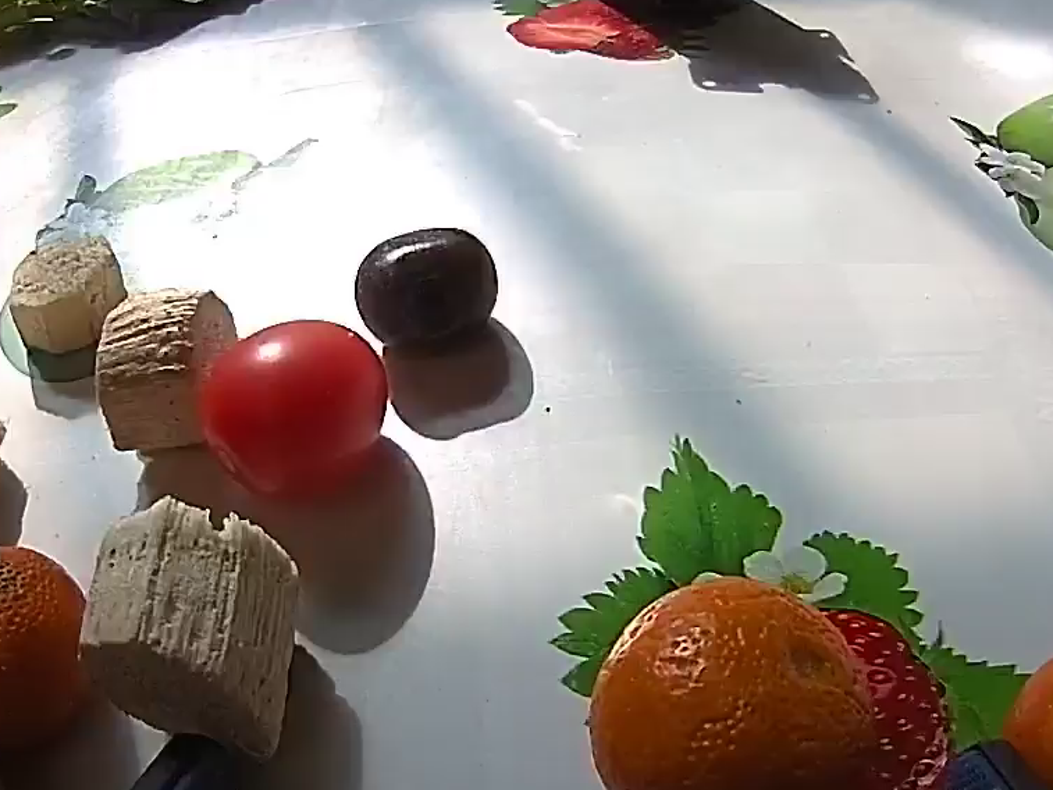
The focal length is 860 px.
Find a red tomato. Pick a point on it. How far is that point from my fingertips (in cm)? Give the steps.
Where the fingertips would meet: at (595, 732), depth ≈ 12.9 cm
Red tomato: at (296, 394), depth ≈ 12.2 cm
Ahead = object depth - fingertip depth = 12.2 - 12.9 = -0.7 cm
Right of the fingertips ≈ -4.5 cm
Down from the fingertips ≈ -5.2 cm
Straight-line distance = √(ahead² + right² + down²) = √((-0.7)² + (-4.5)² + (-5.2)²) = 6.9 cm
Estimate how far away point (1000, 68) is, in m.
0.240
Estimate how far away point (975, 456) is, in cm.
14.6
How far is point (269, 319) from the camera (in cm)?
16.6
